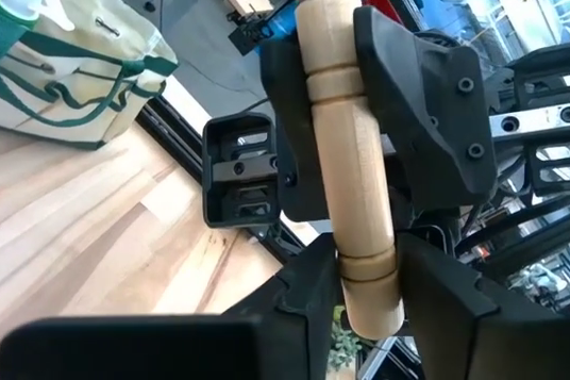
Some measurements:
Q: If the camera were level and pointing due north, would the bag at (78, 77) be toward the east or west?
A: west
Q: Which way should I slide the crop box to centre the bag at (78, 77), left or right?
A: left
